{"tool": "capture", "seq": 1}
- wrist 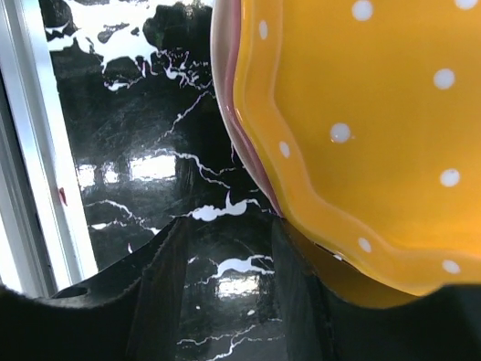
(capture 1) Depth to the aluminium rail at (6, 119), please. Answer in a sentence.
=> It's about 18.6 centimetres away.
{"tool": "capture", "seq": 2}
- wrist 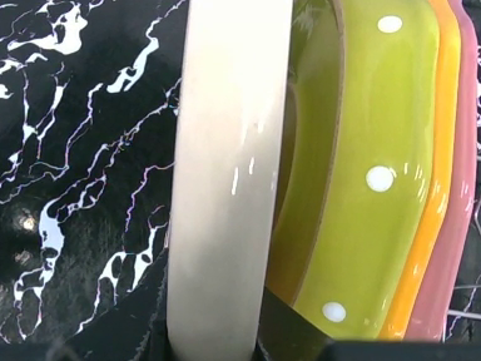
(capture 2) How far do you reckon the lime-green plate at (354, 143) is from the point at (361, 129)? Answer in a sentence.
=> The distance is about 0.4 centimetres.
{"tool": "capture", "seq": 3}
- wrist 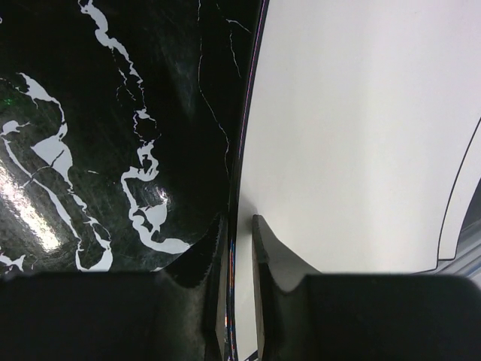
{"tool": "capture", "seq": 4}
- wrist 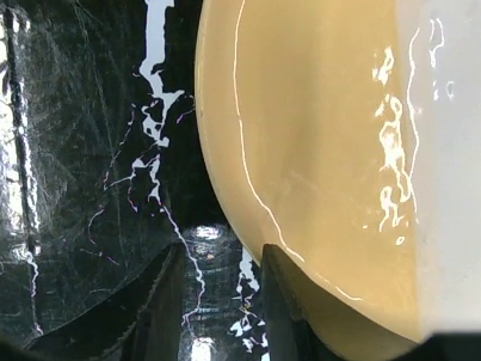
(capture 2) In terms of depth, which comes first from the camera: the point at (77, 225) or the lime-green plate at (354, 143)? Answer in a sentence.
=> The lime-green plate at (354, 143) is nearer the lens.
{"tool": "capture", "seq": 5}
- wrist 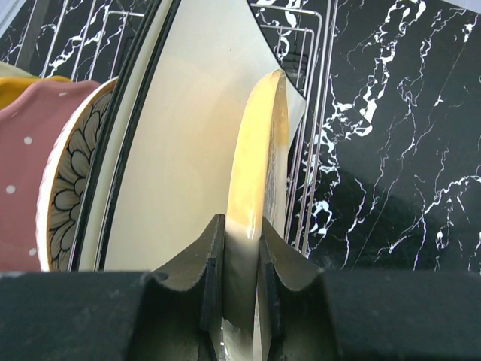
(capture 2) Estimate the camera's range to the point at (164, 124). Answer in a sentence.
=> The depth is 33.9 centimetres.
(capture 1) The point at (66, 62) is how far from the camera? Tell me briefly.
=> Depth: 16.5 centimetres.
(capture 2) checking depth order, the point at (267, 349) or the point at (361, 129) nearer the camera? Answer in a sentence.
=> I'd say the point at (267, 349).
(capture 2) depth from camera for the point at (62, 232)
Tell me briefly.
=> 31.1 centimetres, roughly.
